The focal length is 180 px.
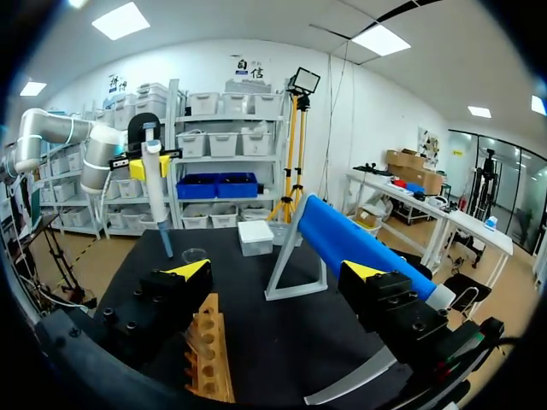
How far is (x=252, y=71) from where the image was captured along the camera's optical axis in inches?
75.25

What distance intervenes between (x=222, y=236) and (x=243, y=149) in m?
1.214

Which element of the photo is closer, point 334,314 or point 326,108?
point 334,314

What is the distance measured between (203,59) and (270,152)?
5.287ft

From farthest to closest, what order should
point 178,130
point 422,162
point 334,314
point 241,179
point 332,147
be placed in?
point 422,162 → point 332,147 → point 241,179 → point 178,130 → point 334,314

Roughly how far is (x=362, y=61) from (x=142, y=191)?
367.5 centimetres

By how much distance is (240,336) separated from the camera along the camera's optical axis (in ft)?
0.934

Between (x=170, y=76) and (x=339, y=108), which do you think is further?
(x=339, y=108)

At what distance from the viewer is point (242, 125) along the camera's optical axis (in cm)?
199.9

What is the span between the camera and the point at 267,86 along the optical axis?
2.018 meters

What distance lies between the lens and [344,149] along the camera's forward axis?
259.2 cm

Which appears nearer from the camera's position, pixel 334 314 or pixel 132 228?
pixel 334 314

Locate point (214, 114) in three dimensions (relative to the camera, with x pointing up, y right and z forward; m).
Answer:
(0.846, -0.614, 1.564)

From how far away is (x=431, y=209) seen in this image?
114.2cm

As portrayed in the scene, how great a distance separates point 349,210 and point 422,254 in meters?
1.471

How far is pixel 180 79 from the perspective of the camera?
1704 mm

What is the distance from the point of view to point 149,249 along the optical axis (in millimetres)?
519

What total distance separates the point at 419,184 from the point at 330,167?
154.0 cm

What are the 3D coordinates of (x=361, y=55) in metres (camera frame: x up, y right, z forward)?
(2.177, 1.261, 1.832)

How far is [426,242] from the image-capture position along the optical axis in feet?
6.308

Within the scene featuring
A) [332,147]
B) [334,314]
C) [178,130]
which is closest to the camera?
[334,314]

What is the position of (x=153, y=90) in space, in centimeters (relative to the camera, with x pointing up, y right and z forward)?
(112.7, -127.2, 126.6)

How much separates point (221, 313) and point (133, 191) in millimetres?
1950
